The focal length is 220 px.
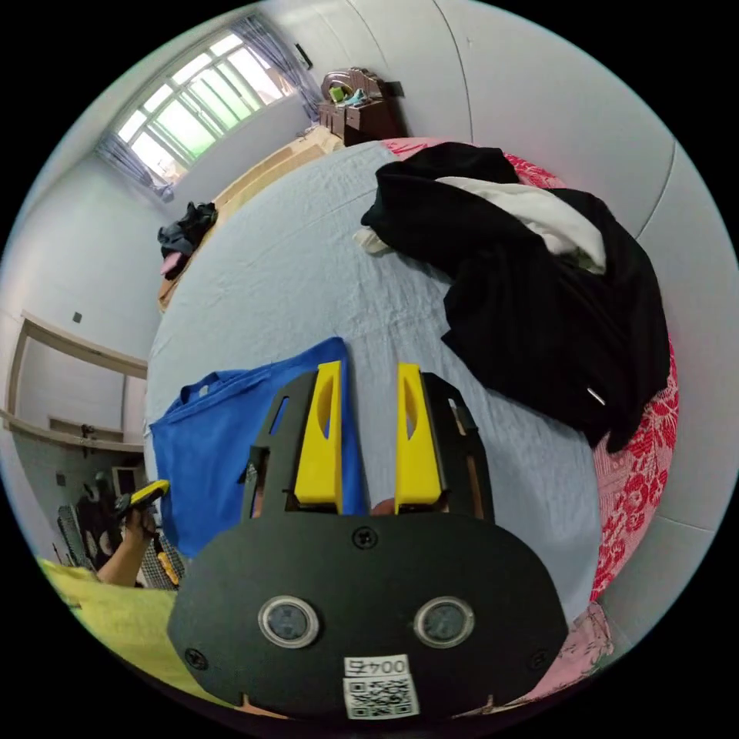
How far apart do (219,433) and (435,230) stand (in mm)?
525

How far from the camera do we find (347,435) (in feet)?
0.937

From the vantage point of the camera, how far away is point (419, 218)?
23.6cm

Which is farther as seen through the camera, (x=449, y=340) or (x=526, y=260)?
(x=449, y=340)

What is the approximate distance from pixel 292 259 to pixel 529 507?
62.5 centimetres

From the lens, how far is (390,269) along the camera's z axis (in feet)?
1.119

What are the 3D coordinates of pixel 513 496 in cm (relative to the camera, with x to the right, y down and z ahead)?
(18.0, 15.3, 21.2)

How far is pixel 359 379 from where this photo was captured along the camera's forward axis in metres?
0.313

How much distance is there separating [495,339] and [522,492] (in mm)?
196

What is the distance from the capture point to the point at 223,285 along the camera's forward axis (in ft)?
1.699

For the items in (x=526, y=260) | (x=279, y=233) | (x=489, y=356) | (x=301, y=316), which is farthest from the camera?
(x=279, y=233)

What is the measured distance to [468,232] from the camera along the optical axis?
0.199m

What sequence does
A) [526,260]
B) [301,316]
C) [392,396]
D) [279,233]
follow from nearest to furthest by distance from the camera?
1. [526,260]
2. [392,396]
3. [301,316]
4. [279,233]

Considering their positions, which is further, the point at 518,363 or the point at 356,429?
the point at 356,429

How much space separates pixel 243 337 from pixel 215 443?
0.240 m

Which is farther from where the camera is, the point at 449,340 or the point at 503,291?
the point at 449,340

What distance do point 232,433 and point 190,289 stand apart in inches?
27.06

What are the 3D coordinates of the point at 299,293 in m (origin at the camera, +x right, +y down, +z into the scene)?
(-0.144, -0.160, 0.394)

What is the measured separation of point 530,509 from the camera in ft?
0.655

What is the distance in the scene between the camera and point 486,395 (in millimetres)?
253

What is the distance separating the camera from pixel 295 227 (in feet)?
1.530

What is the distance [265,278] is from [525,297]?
20.23 inches

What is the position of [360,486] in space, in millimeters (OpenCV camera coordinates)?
(-15, 150, 266)
